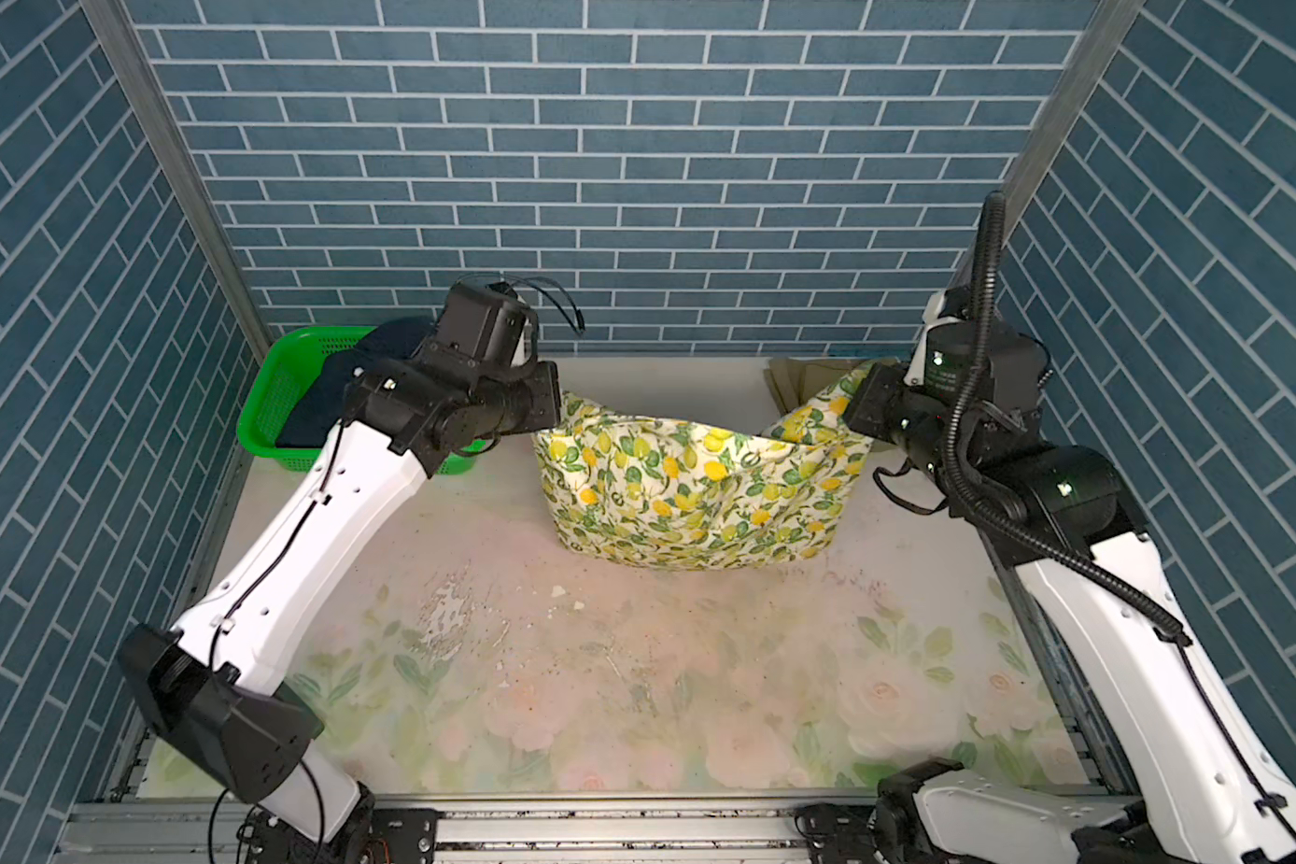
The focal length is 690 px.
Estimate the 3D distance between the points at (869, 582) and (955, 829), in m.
0.389
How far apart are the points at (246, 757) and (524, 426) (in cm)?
34.9
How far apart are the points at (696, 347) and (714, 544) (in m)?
0.563
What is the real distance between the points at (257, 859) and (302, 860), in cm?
9.2
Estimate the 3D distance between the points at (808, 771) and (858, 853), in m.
0.092
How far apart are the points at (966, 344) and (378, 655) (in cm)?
76.6
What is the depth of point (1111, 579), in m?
0.399
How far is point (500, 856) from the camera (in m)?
0.755
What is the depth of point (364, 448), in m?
0.480
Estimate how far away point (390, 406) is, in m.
0.498
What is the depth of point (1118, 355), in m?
0.843
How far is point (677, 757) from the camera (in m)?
0.828
